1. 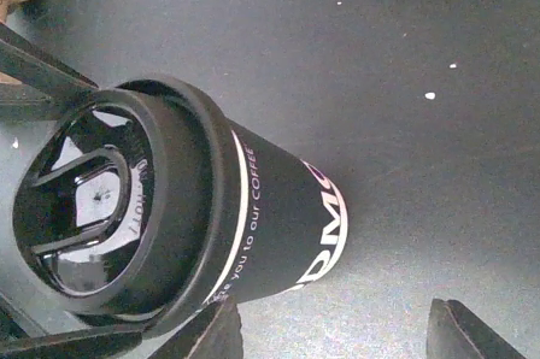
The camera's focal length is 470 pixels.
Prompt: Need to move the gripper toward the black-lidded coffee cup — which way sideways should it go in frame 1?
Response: Left

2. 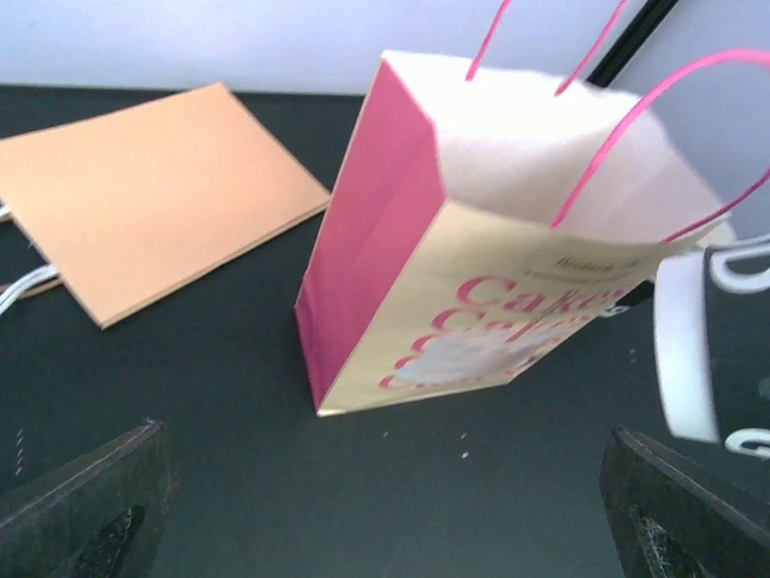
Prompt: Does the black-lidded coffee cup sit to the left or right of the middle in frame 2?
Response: Right

